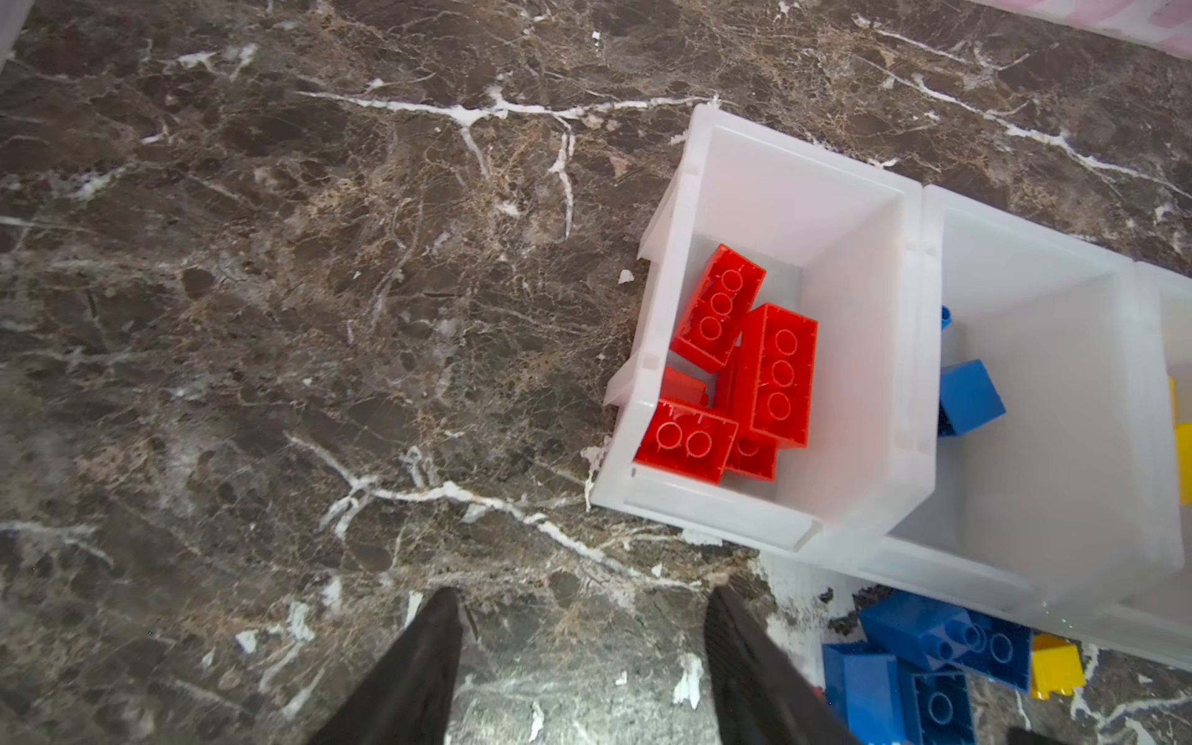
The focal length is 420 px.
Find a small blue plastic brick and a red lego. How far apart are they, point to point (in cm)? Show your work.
Small blue plastic brick: at (970, 401), depth: about 23.7 cm
Red lego: at (730, 283), depth: about 25.1 cm
Gap in the image plane: about 14.6 cm
Depth gap = 25.1 - 23.7 = 1.4 cm
Straight-line distance = sqrt(gap in the image plane^2 + depth gap^2) = sqrt(14.6^2 + 1.4^2) = 14.7 cm
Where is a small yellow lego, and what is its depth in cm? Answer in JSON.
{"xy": [1057, 673], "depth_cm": 23.1}
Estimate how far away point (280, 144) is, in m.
0.250
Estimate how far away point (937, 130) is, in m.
0.326
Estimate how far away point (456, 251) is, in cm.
25.1
